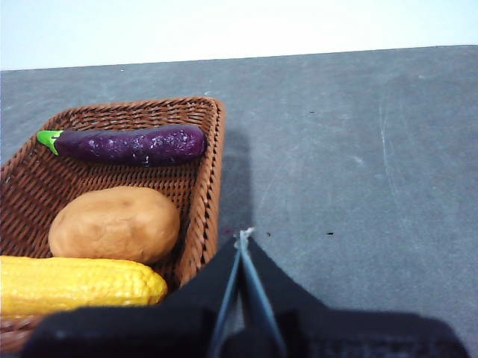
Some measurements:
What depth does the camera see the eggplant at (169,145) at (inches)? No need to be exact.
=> 12 inches
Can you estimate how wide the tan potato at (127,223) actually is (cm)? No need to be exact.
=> 5 centimeters
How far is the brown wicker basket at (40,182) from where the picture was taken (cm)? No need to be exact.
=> 31 centimeters
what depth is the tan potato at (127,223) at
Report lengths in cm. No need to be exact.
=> 22 centimeters
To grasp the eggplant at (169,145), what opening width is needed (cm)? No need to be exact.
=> 3 centimeters
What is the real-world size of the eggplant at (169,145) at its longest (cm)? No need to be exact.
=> 15 centimeters
